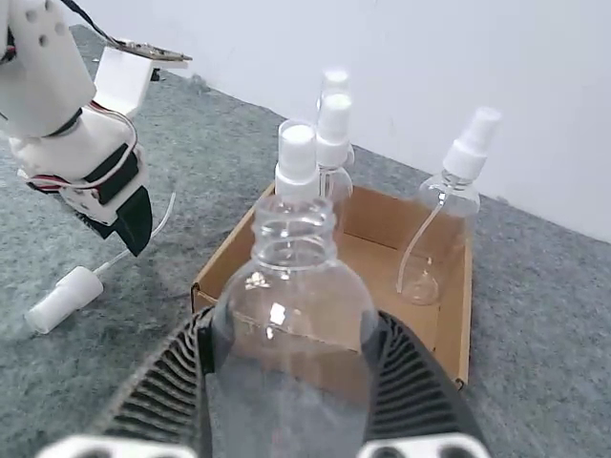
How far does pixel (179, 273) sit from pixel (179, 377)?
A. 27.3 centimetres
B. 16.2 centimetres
A. 27.3 centimetres

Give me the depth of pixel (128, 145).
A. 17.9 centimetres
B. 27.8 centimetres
B. 27.8 centimetres

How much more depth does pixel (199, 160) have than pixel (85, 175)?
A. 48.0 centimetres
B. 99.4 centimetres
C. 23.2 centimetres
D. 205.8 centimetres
C. 23.2 centimetres

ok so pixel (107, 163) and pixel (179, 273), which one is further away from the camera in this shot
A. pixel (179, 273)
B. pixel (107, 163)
A. pixel (179, 273)

